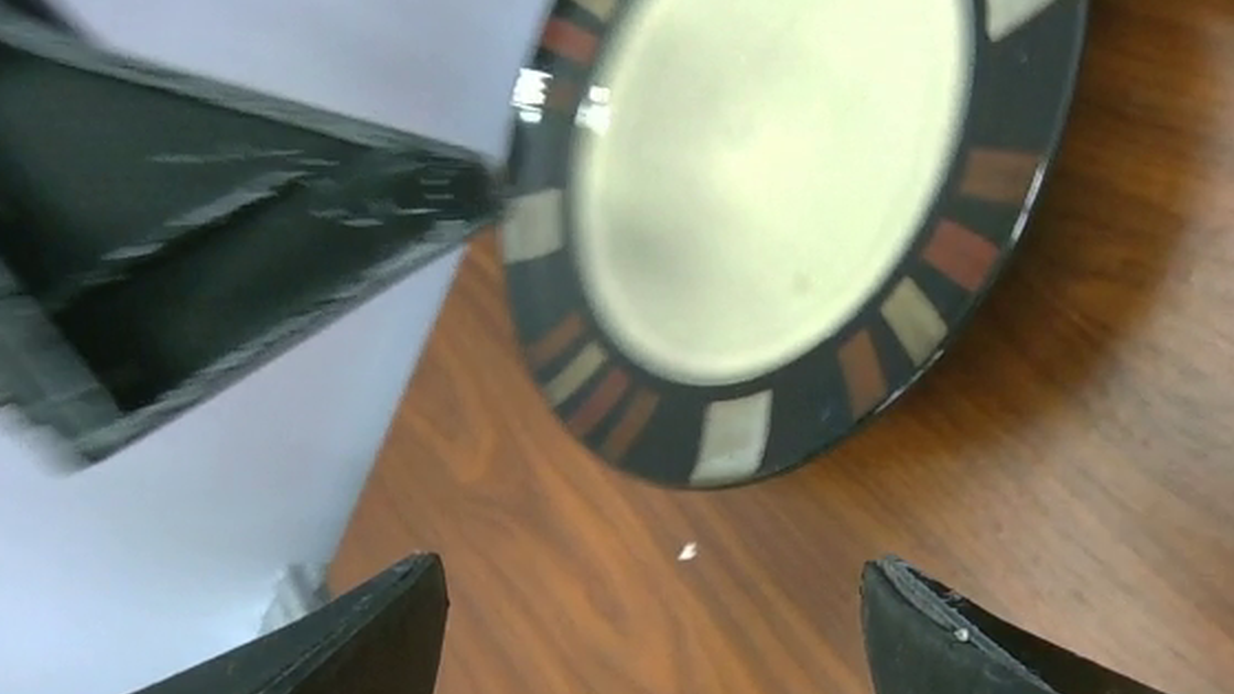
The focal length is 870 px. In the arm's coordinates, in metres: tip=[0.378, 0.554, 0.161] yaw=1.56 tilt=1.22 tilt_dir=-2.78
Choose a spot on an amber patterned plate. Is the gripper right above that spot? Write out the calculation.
Amber patterned plate: pixel (787, 133)
Where the gripper would land: (993, 593)
Error right in the picture ≈ -0.033 m
Error up in the picture ≈ 0.137 m
Picture right, in the arm's axes = (cos(yaw), sin(yaw)) = (cos(1.56), sin(1.56)) = (0.011, 1.000)
Picture up, in the arm's axes = (-sin(yaw), cos(yaw)) = (-1.000, 0.011)
Move = error right · picture right + error up · picture up = -0.033 · (0.011, 1.000) + 0.137 · (-1.000, 0.011) = (-0.137, -0.031) m
Goal = tip + move = (0.378, 0.554) + (-0.137, -0.031) = (0.241, 0.523) m
Length of the move = √((-0.137)² + (-0.031)²) = 0.140 m
Lined up (within 0.02 m)? 0.140 ≥ 0.02, so no
